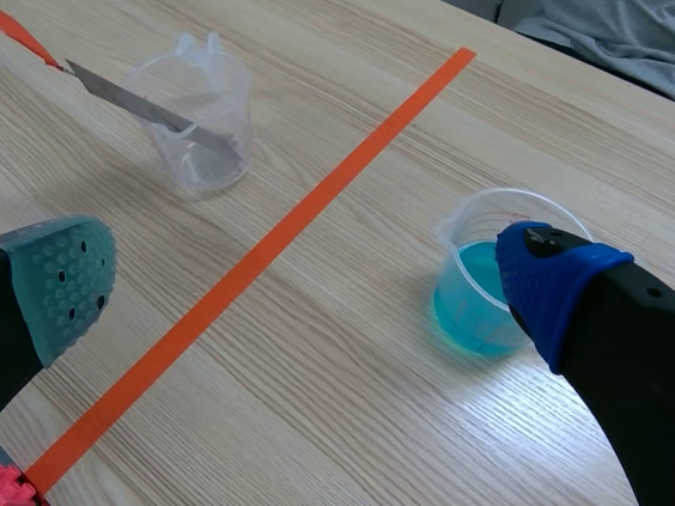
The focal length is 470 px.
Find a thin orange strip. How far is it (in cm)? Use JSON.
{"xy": [115, 402], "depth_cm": 30.9}
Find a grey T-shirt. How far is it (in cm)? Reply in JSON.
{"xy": [638, 6], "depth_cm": 65.2}
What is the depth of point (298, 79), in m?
0.48
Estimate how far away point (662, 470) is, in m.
0.07
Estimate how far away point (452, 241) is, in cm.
29.6
